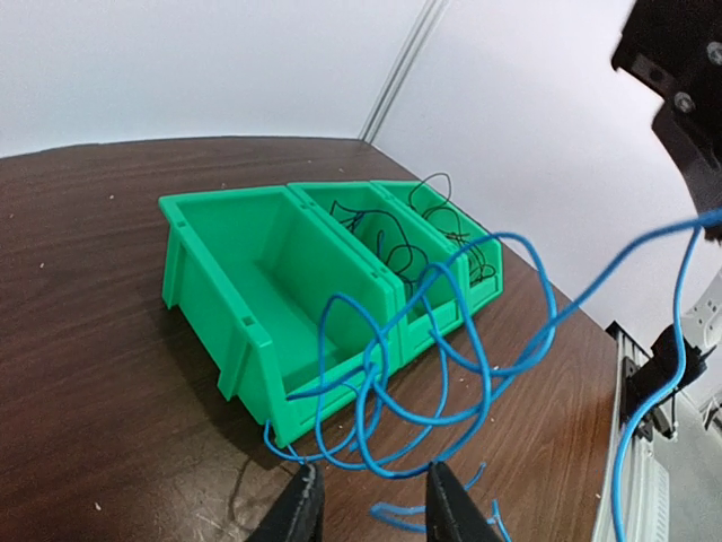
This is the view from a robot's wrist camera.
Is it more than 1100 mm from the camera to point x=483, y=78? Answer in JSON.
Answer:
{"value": false}
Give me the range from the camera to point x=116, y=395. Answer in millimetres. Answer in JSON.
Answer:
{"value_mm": 197}
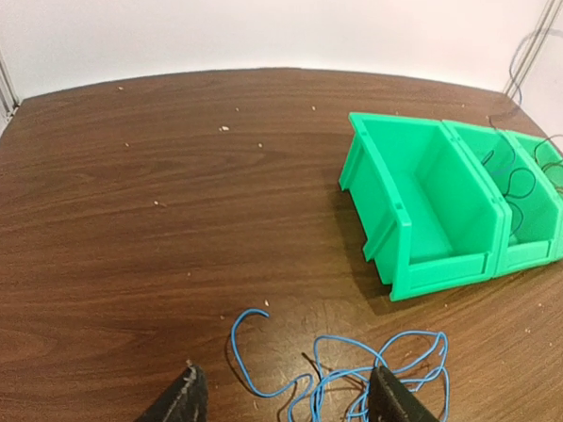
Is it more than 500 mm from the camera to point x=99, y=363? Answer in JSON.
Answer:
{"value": false}
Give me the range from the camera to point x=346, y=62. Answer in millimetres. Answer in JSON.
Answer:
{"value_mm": 569}
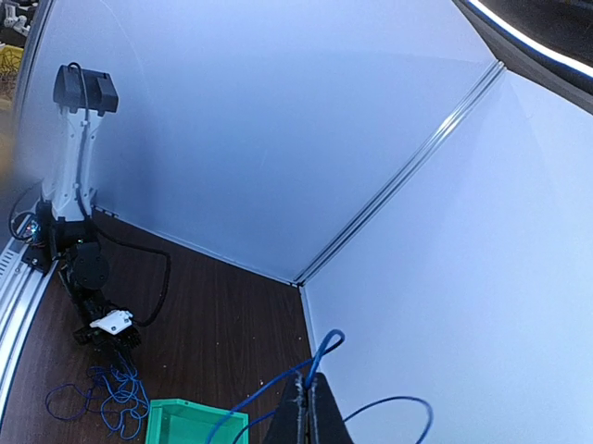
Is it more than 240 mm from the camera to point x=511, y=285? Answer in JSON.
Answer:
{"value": true}
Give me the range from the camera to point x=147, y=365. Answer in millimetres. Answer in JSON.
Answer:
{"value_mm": 537}
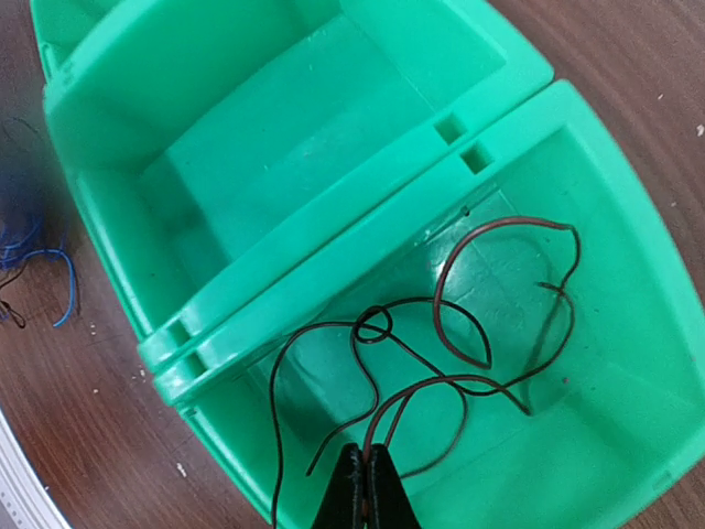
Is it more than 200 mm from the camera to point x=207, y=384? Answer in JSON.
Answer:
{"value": false}
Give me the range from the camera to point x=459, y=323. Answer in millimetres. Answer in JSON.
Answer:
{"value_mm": 157}
